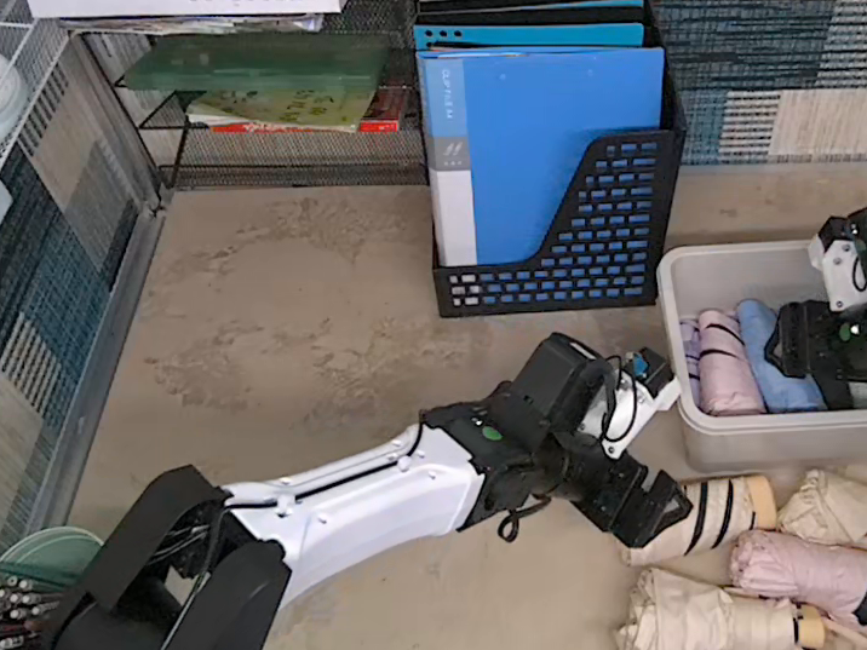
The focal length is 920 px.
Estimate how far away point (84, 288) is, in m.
1.113
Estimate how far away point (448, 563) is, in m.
0.900
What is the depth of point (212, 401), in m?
1.022
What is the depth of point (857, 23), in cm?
110.6
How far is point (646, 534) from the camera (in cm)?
75.7
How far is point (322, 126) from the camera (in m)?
0.995
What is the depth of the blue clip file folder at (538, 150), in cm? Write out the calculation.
Physical span ≈ 22.6 cm
Opposite edges: (538, 45), (538, 256)
Span in pixels = 256 − 45 = 211 px
Distance = focal length × physical span / span in pixels = 920 × 22.6 / 211 = 98.5 cm
